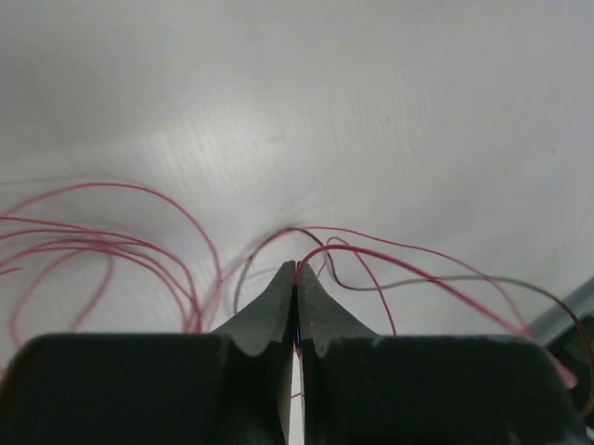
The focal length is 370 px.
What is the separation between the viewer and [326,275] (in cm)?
25.3

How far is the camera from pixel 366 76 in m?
0.234

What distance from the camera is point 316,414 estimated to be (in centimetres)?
5.5

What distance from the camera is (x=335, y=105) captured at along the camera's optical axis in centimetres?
22.9

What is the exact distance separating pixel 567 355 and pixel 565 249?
135 millimetres

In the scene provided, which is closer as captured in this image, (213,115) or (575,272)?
(213,115)

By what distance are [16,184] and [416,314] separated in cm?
28.3

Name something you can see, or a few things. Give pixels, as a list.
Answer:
- red cable (436, 279)

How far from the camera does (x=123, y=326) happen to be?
201mm

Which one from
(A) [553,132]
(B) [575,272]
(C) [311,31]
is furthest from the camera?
(B) [575,272]

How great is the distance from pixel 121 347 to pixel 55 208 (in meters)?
0.174

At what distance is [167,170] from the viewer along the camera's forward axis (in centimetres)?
19.4

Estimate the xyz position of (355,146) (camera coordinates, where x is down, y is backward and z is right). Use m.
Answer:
(-0.058, -0.242, 0.044)

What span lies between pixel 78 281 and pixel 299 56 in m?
0.174

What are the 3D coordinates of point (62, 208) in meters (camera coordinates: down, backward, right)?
(-0.013, -0.177, -0.110)

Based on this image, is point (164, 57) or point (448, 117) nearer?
point (164, 57)

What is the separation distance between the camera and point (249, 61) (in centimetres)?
20.0

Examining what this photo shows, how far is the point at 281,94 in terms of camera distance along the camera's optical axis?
212 mm
